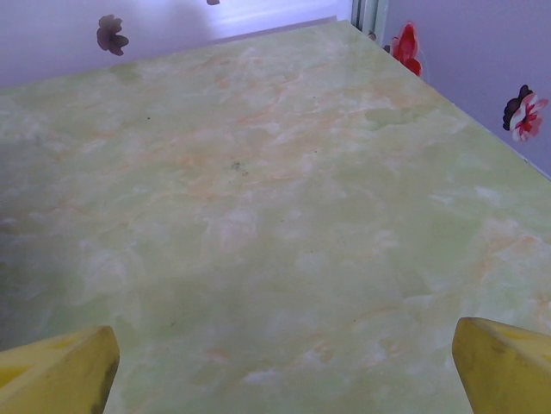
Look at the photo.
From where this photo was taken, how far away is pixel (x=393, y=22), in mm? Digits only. 416
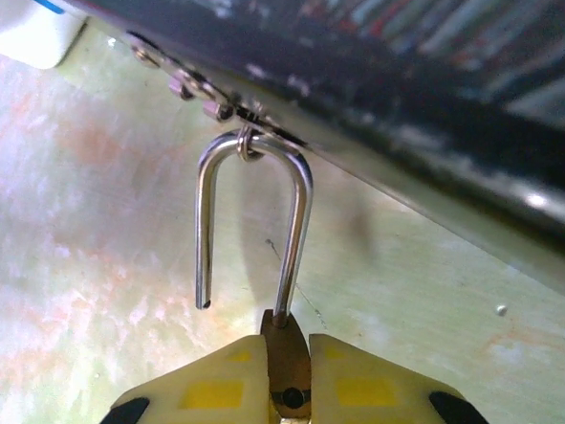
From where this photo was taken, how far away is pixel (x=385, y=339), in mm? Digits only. 104
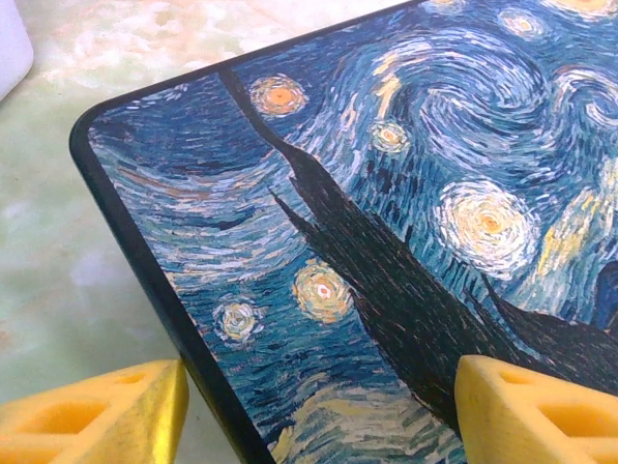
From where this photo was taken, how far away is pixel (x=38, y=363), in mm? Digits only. 159
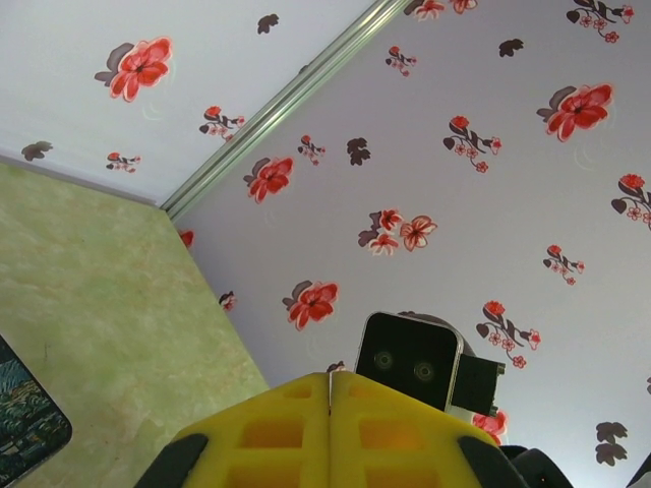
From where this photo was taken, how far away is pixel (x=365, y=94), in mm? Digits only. 797
